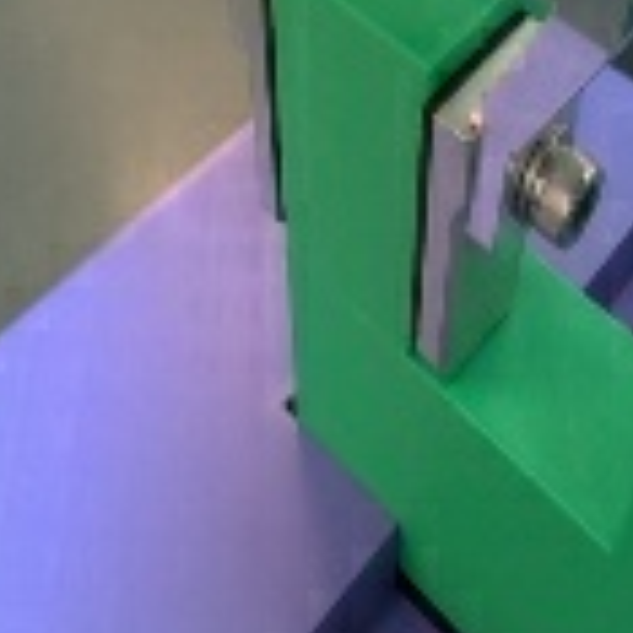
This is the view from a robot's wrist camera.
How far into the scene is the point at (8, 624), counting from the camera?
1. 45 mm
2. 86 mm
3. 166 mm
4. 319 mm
3
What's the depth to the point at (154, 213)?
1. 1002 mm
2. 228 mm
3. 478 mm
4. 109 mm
2
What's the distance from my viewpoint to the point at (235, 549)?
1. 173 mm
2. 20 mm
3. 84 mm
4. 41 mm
1
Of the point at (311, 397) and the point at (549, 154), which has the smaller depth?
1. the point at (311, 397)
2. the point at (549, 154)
2
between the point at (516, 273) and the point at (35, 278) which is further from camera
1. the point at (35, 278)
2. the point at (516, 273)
1
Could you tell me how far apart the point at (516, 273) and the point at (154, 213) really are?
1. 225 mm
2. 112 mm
2
